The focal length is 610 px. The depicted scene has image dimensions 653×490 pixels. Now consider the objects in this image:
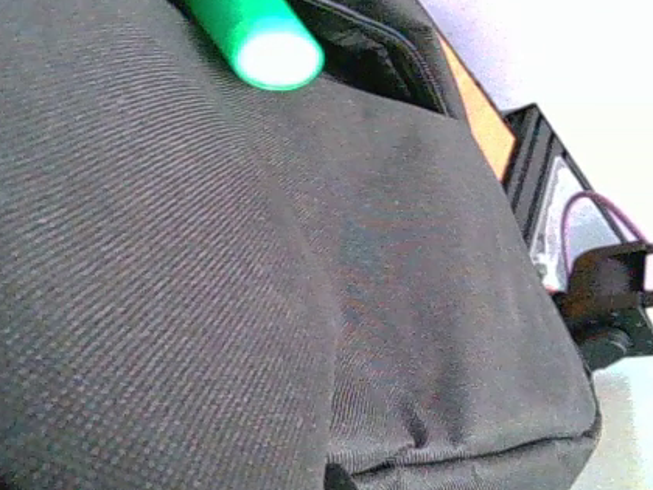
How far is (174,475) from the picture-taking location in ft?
0.22

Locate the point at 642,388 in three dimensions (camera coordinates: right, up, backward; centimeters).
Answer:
(39.8, -18.1, -77.5)

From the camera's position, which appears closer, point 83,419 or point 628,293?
point 83,419

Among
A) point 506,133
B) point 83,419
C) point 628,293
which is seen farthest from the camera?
point 506,133

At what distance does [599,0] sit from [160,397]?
0.70 meters

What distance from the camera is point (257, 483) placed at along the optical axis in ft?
0.23

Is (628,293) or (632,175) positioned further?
(632,175)

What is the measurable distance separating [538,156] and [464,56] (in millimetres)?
146

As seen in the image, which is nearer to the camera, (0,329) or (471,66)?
(0,329)

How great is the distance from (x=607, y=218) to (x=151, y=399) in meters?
0.84

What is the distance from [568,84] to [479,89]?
0.370 feet

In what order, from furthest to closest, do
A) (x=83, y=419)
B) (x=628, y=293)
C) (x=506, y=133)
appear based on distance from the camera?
1. (x=506, y=133)
2. (x=628, y=293)
3. (x=83, y=419)

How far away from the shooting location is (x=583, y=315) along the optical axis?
47.7 cm

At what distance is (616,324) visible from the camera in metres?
0.47

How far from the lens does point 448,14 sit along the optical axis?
709 millimetres

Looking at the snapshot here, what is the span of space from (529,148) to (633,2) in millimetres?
173

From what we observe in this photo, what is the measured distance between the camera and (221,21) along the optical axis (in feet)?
0.47

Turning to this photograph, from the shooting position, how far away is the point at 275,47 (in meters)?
0.14

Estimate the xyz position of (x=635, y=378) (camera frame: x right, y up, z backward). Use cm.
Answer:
(38.2, -16.6, -76.4)

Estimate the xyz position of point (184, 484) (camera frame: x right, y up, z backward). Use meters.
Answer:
(-0.016, -0.027, -0.066)

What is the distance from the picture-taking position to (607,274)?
0.49 metres

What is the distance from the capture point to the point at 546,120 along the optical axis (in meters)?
0.77

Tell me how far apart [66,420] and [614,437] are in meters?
0.75
